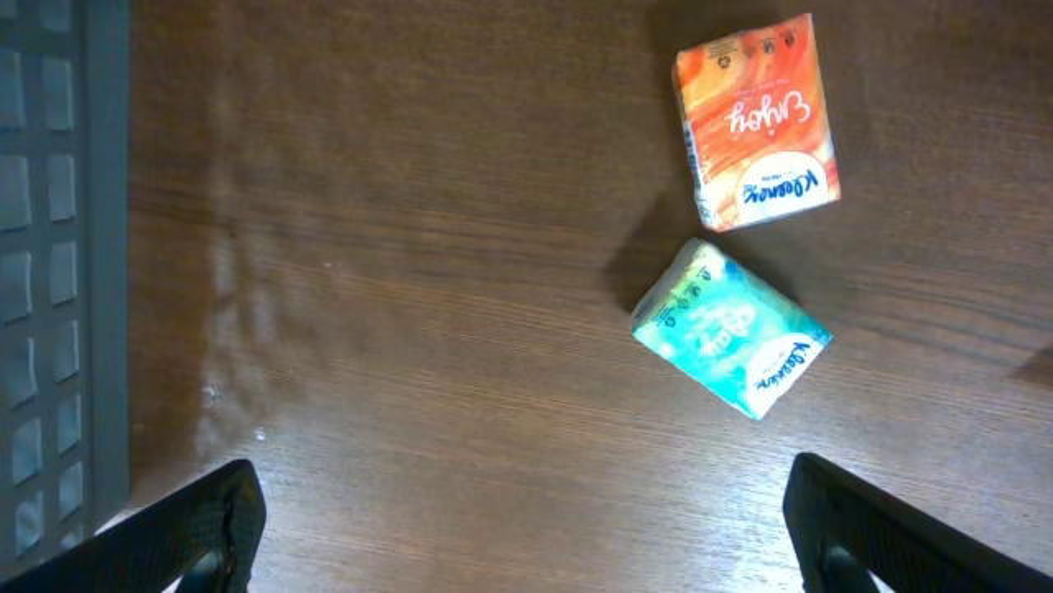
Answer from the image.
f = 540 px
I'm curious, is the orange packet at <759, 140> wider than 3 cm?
Yes
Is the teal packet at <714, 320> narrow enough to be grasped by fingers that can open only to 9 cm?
Yes
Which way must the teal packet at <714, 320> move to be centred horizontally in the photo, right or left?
Left
